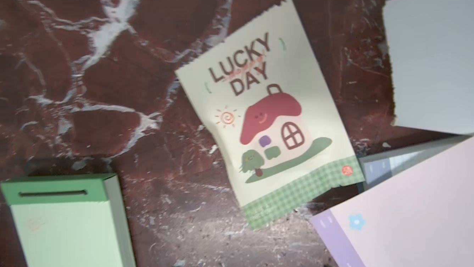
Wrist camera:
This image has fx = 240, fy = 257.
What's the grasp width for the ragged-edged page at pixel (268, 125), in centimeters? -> About 8.9 cm.
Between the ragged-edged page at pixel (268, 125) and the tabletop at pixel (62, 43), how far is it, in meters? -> About 0.168 m.
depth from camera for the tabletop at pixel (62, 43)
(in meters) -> About 0.182 m.
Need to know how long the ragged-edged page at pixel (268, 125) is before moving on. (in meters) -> About 0.125 m.
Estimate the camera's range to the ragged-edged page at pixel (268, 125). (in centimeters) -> About 17.6 cm.
